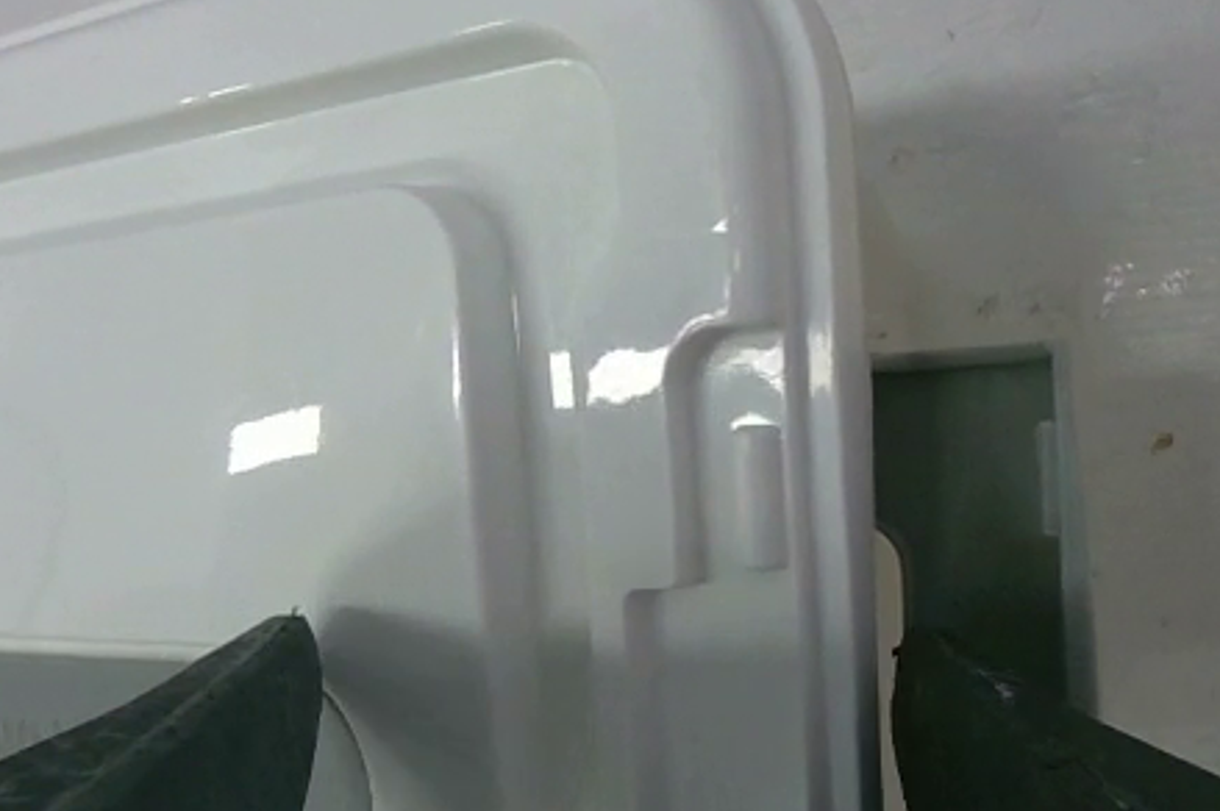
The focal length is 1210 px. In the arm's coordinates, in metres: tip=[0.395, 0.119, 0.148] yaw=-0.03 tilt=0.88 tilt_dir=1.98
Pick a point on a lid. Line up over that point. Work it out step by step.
Lid: pixel (287, 293)
Where the gripper would land: (602, 645)
Gap right in the picture ≈ -0.037 m
Gap up in the picture ≈ 0.043 m
Picture right, in the arm's axes = (cos(yaw), sin(yaw)) = (cos(-0.03), sin(-0.03)) = (1.000, -0.030)
Picture up, in the arm's axes = (-sin(yaw), cos(yaw)) = (0.030, 1.000)
Move = gap right × picture right + gap up × picture up = -0.037 × (1.000, -0.030) + 0.043 × (0.030, 1.000) = (-0.036, 0.044) m
Goal = tip + move = (0.395, 0.119) + (-0.036, 0.044) = (0.359, 0.163) m
Distance to move = √((-0.036)² + 0.044²) = 0.057 m
Lined up before moving (within 0.02 m)? 0.057 ≥ 0.02, so no
